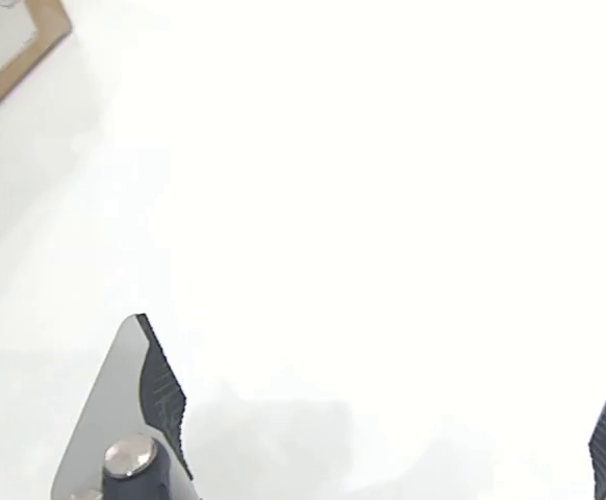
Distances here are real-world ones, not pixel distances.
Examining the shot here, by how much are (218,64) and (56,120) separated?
95mm

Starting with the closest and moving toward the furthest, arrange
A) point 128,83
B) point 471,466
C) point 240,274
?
1. point 471,466
2. point 240,274
3. point 128,83

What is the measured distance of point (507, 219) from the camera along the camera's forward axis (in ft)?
0.882

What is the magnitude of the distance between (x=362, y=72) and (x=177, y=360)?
0.666 feet

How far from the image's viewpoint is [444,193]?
279 mm

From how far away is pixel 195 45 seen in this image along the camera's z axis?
0.342 meters

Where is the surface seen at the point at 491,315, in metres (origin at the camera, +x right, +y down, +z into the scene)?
(0.094, 0.035, 0.244)

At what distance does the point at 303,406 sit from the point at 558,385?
12.2cm

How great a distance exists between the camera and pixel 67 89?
1.081 feet

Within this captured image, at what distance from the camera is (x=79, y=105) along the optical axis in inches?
12.72

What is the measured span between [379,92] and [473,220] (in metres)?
0.105

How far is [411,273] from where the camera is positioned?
25.8 centimetres

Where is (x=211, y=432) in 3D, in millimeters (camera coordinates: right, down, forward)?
(-39, 81, 233)

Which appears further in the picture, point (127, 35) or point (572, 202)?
point (127, 35)

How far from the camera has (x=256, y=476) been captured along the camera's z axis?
0.222m

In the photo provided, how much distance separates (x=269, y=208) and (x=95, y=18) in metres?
0.186

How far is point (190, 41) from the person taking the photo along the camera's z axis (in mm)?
344

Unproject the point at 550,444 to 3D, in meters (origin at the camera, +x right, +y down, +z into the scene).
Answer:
(0.111, 0.092, 0.213)

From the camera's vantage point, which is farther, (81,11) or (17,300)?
(81,11)

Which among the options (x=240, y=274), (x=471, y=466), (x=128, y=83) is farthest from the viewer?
(x=128, y=83)

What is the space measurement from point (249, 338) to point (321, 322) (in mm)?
34

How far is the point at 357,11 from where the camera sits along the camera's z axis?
1.154ft
